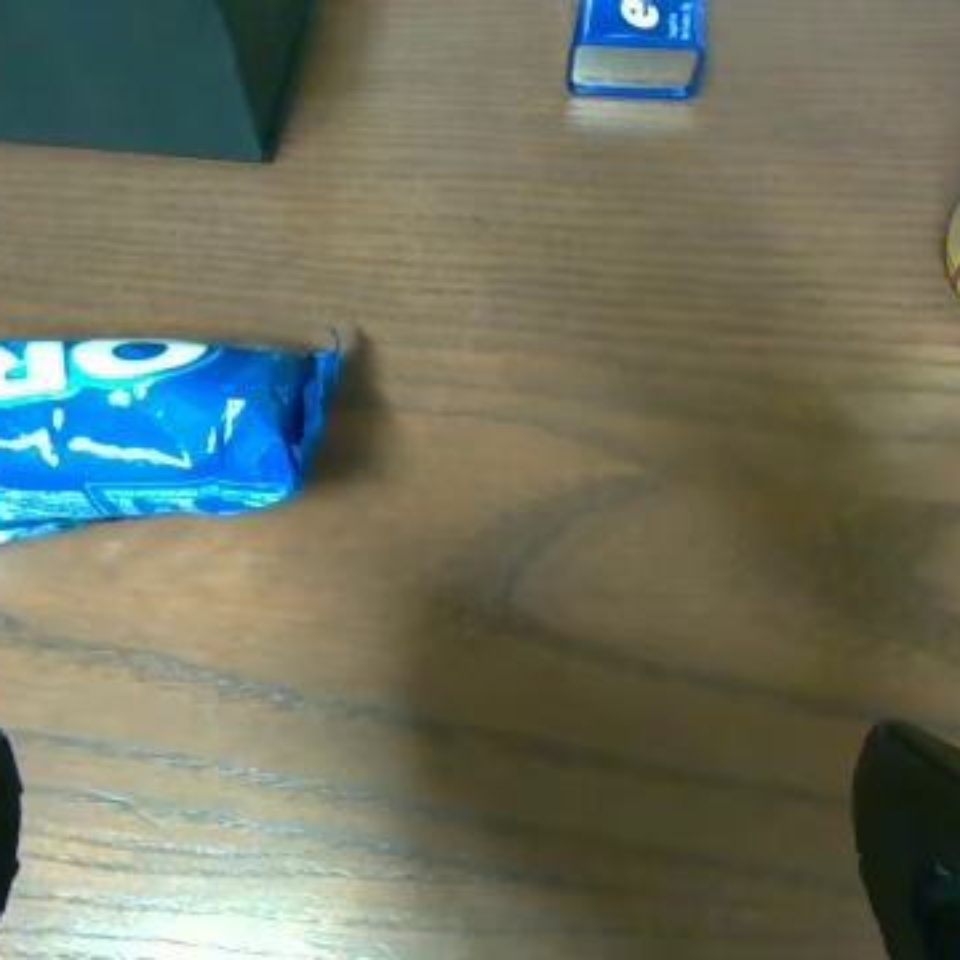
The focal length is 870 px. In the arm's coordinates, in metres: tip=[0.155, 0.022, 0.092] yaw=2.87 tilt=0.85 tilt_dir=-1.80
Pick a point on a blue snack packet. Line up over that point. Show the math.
Blue snack packet: pixel (1, 441)
Spot straight below the gripper: (449, 828)
Offset right in the picture ≈ -0.092 m
Offset up in the picture ≈ 0.074 m
Picture right, in the arm's axes = (cos(yaw), sin(yaw)) = (cos(2.87), sin(2.87)) = (-0.963, 0.268)
Picture up, in the arm's axes = (-sin(yaw), cos(yaw)) = (-0.268, -0.963)
Move = offset right × picture right + offset up × picture up = -0.092 × (-0.963, 0.268) + 0.074 × (-0.268, -0.963) = (0.069, -0.096) m
New position = tip + move = (0.155, 0.022) + (0.069, -0.096) = (0.224, -0.074) m
Length of the move = √(0.069² + (-0.096)²) = 0.118 m
Already lined up (within 0.02 m)? 0.118 ≥ 0.02, so no
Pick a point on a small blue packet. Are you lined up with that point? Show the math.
Small blue packet: pixel (636, 54)
Spot straight below the gripper: (449, 828)
Offset right in the picture ≈ 0.058 m
Offset up in the picture ≈ 0.207 m
Picture right, in the arm's axes = (cos(yaw), sin(yaw)) = (cos(2.87), sin(2.87)) = (-0.963, 0.268)
Picture up, in the arm's axes = (-sin(yaw), cos(yaw)) = (-0.268, -0.963)
Move = offset right × picture right + offset up × picture up = 0.058 × (-0.963, 0.268) + 0.207 × (-0.268, -0.963) = (-0.111, -0.184) m
New position = tip + move = (0.155, 0.022) + (-0.111, -0.184) = (0.044, -0.162) m
Length of the move = √((-0.111)² + (-0.184)²) = 0.215 m
Lined up (within 0.02 m)? 0.215 ≥ 0.02, so no
